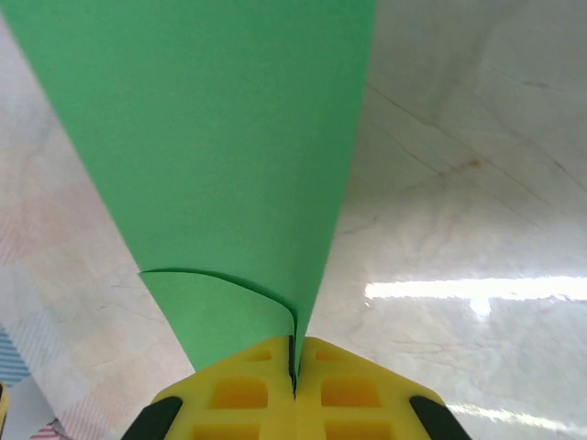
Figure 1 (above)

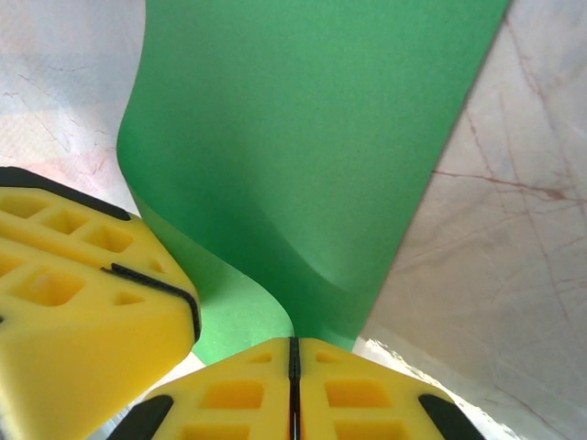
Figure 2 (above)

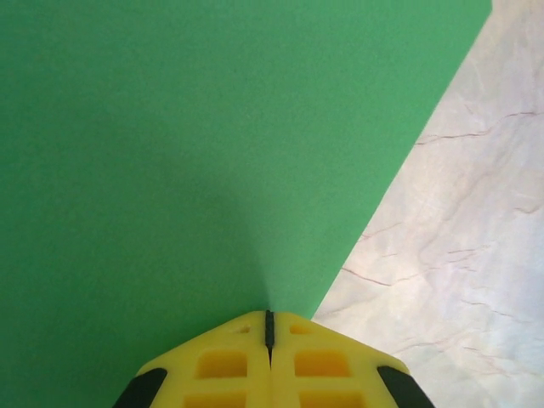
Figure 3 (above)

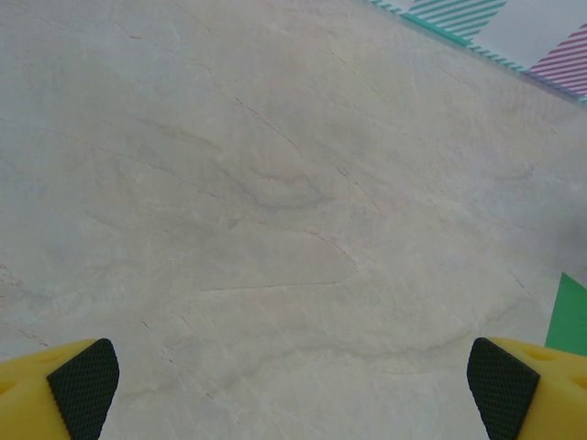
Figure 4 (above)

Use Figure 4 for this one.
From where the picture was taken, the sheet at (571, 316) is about 32.4cm away.
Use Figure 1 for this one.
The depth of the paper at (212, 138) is 13.4cm.
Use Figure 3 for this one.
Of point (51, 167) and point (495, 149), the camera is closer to point (51, 167).
